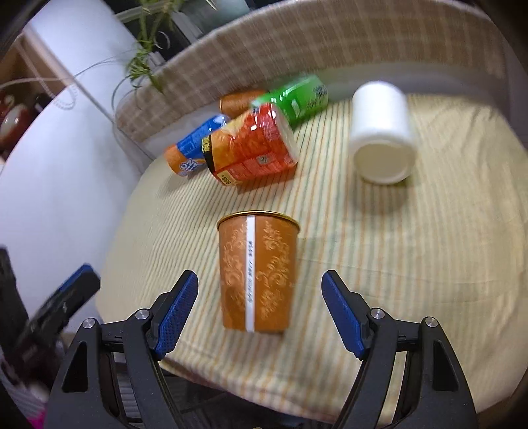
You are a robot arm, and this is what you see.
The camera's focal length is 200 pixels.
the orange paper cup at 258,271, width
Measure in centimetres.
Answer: roughly 5.6 cm
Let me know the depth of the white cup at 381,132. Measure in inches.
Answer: Around 5.2 in.
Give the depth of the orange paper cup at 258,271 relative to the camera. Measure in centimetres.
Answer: I'd say 13.1 cm.
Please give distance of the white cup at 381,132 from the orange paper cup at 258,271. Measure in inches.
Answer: Close to 5.7 in.
